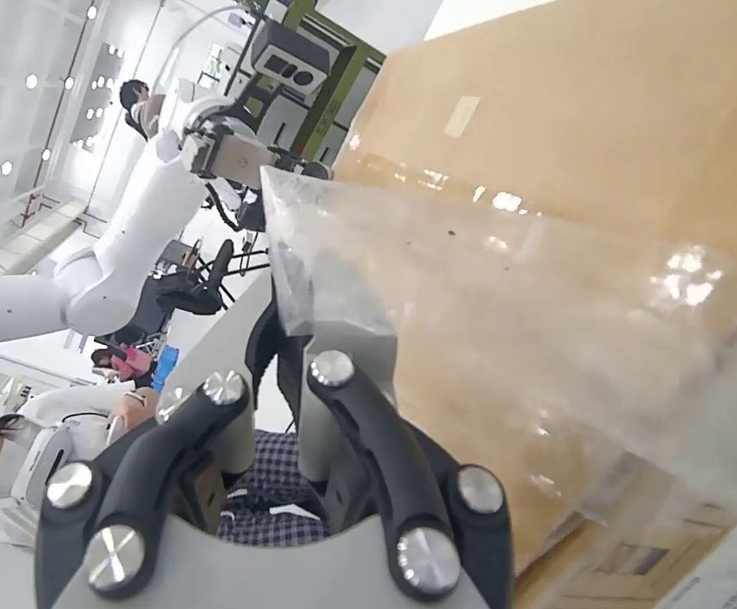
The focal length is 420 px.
- sensor-to-spot at pixel (41,201) distance: 5321 millimeters.
- the spot at pixel (490,550) depth value: 67 millimeters.
- the spot at pixel (330,495) depth estimate: 93 millimeters.
- the spot at pixel (114,289)/the spot at pixel (100,24) closer to camera: The spot at pixel (114,289).
- the spot at pixel (395,468) z distance from camera: 71 millimeters.
- camera range to the spot at pixel (259,461): 928 millimeters.
- the spot at pixel (100,24) distance from the spot at pixel (259,461): 6966 millimeters.
- 3D dist the spot at pixel (490,550) to the spot at pixel (114,289): 581 millimeters.
